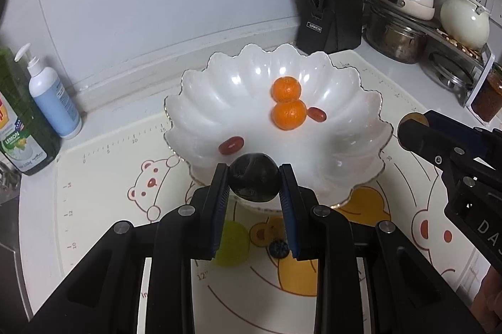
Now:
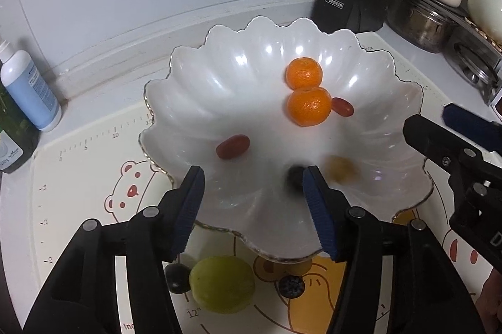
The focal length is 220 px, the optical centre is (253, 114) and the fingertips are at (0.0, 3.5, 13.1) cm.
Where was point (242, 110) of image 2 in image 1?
[237, 119]
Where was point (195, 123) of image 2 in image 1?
[203, 128]
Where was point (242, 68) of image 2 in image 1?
[237, 86]
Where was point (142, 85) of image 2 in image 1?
[160, 99]
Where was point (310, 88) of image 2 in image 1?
[290, 100]
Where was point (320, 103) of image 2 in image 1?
[297, 111]
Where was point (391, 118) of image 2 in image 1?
[354, 121]
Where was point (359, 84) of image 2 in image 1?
[331, 96]
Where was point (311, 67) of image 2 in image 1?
[291, 84]
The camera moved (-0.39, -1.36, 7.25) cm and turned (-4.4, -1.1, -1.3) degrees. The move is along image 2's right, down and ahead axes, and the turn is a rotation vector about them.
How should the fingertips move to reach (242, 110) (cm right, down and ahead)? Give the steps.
In image 1: (237, 119)
Lens distortion: small
Without the rotation = (237, 119) rotated by (4.4, 1.1, 1.3) degrees = (241, 102)
Shift in y = 102 - 110 = -8 px, too small to triangulate
Estimated depth ≈ 25.5 cm
Right of the camera = (x - centre x) * depth / focal length = (242 - 253) * 25.5 / 220 = -1.3 cm
Down from the camera = (y - centre y) * depth / focal length = (110 - 114) * 25.5 / 220 = -0.5 cm
From the fingertips = (right, down, depth) - fingertips = (-1.3, -0.5, 25.5) - (0.0, 3.5, 13.1) = (-1.3, -4.0, 12.4) cm
Would closing now pinch that exact spot? no
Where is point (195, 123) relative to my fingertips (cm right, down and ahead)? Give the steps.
In image 1: (203, 128)
Lens distortion: too large to triangulate
Estimated depth ≈ 22.6 cm
Right of the camera = (x - centre x) * depth / focal length = (195 - 253) * 22.6 / 220 = -6.0 cm
Down from the camera = (y - centre y) * depth / focal length = (123 - 114) * 22.6 / 220 = 0.9 cm
From the fingertips = (right, down, depth) - fingertips = (-6.0, 0.9, 22.6) - (0.0, 3.5, 13.1) = (-6.0, -2.6, 9.5) cm
Would closing now pinch that exact spot? no
